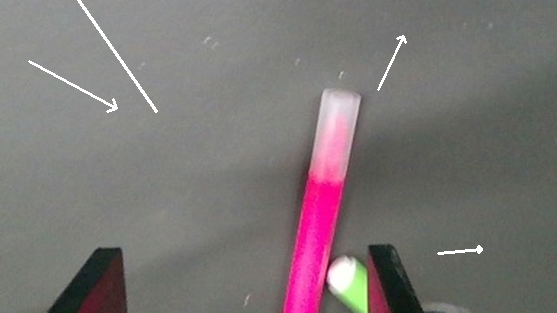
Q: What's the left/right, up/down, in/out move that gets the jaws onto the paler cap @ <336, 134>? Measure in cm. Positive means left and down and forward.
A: -3.2, -3.5, 7.0
